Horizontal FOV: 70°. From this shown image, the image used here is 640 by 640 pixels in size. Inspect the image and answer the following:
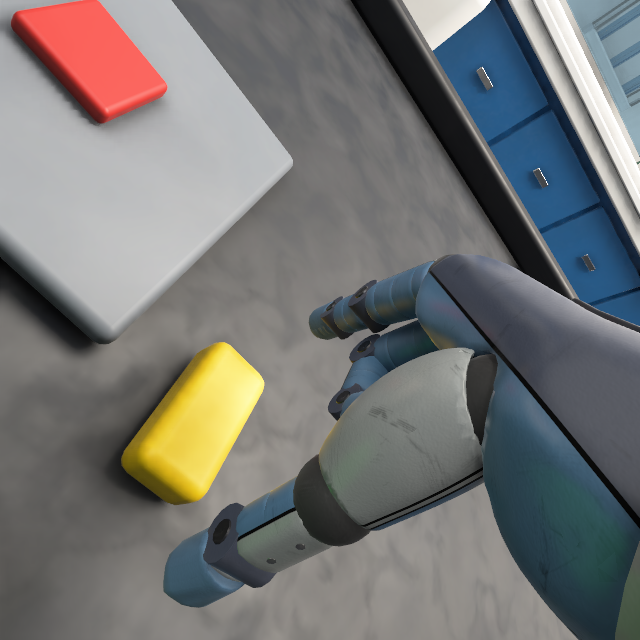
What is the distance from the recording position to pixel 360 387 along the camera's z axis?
0.137 meters

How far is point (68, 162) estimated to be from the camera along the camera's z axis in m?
0.167

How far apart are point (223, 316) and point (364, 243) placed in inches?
5.99

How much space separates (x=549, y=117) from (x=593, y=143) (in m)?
0.216

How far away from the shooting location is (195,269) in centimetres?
21.5

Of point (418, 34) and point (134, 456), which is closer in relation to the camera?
point (134, 456)

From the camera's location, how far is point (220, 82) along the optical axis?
248mm

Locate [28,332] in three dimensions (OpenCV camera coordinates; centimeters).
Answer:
(-9.8, 0.4, 15.4)

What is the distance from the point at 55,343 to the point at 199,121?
129 millimetres

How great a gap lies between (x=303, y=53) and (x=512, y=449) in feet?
1.254

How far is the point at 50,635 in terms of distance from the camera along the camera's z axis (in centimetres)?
13.2

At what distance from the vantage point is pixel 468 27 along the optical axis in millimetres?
1902

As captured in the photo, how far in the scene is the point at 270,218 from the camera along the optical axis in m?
0.267

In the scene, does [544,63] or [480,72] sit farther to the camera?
[480,72]

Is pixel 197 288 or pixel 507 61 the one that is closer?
pixel 197 288

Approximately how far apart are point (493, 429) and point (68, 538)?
0.138 meters

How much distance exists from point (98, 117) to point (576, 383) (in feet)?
0.619

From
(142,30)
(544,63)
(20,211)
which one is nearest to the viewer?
(20,211)

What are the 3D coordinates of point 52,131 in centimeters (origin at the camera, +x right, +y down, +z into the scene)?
(-9.7, -6.9, 16.7)

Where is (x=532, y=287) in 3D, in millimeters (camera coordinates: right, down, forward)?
(43, -7, 92)

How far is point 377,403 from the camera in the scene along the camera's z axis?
84 millimetres

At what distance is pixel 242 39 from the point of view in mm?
309

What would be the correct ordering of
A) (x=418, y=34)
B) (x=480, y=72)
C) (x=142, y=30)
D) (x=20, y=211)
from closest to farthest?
(x=20, y=211), (x=142, y=30), (x=418, y=34), (x=480, y=72)
